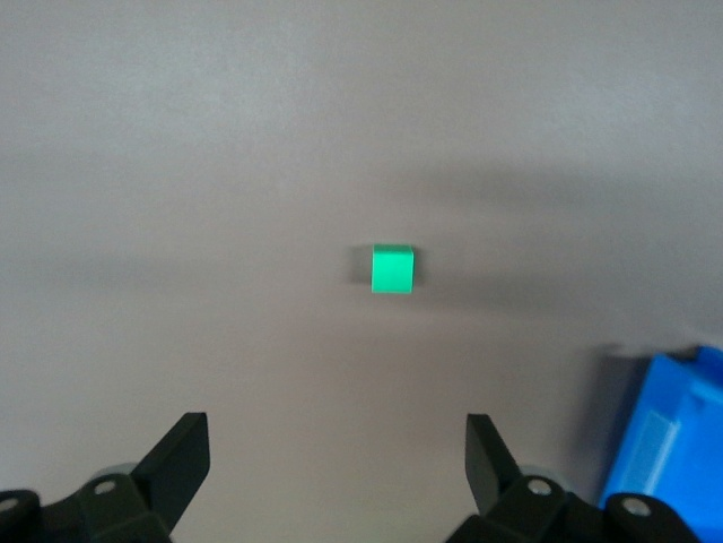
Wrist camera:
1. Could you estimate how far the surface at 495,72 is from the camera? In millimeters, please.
354 mm
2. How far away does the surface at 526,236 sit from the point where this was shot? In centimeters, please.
39.3 cm
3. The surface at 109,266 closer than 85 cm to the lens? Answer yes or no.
yes
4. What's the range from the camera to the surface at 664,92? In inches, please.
14.0 in
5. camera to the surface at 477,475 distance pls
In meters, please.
0.135 m
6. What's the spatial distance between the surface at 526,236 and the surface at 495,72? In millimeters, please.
141 mm
